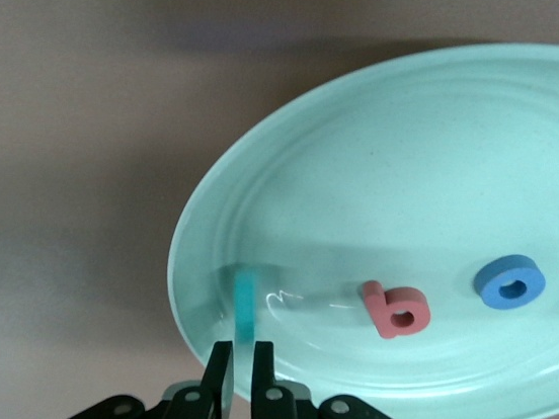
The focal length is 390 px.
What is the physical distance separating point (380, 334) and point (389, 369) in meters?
0.040

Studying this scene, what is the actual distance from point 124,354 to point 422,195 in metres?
0.182

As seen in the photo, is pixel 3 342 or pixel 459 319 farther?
pixel 3 342

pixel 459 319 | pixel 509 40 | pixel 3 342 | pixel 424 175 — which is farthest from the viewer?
pixel 3 342

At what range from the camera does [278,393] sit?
4.59 inches

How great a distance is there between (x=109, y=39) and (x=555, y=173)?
0.498 feet

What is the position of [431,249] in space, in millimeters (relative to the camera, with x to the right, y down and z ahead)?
(60, 16, 156)

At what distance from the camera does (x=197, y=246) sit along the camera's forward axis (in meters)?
0.144

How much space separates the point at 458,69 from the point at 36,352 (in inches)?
9.99

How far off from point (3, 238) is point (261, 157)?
12.9 cm

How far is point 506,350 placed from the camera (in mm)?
186

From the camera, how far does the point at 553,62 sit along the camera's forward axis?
105mm

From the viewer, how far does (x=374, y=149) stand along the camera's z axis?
0.130 metres

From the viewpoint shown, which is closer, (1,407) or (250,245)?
(250,245)

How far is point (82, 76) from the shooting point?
127 millimetres

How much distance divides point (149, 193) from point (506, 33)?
0.428 ft

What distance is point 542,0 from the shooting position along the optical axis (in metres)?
0.110

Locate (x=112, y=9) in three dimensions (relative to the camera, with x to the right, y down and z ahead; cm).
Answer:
(-4.9, -5.9, 11.5)

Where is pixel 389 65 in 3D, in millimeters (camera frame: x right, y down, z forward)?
(28, -37, 101)

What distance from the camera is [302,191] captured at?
0.466 feet

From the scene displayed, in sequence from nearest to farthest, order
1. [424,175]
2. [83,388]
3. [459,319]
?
[424,175] → [459,319] → [83,388]

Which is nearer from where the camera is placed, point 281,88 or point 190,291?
point 281,88

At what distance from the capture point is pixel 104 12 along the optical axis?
11.5 centimetres
